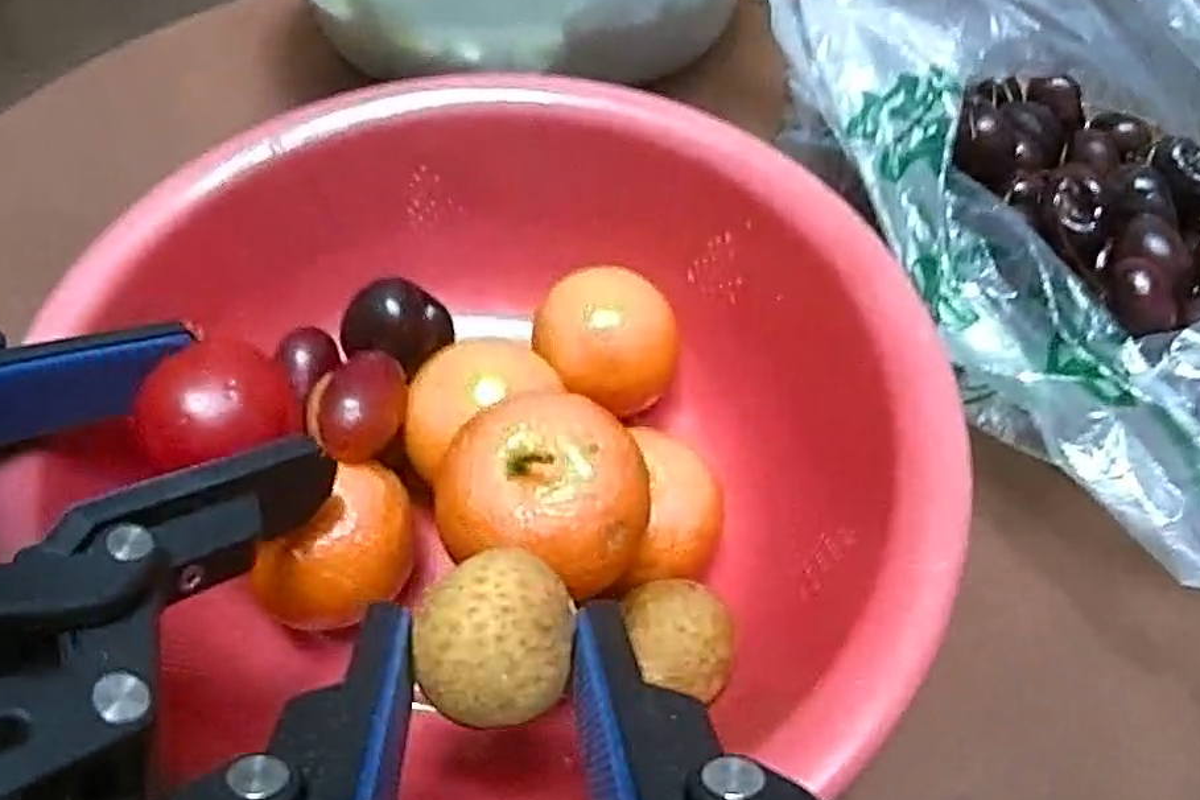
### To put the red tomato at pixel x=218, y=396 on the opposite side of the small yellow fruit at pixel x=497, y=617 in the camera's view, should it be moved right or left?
Right.

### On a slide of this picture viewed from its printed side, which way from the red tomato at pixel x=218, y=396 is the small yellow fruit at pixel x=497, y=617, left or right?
Right.

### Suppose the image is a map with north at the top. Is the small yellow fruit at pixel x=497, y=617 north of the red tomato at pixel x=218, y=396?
No.

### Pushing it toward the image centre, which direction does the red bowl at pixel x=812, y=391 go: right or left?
Left.

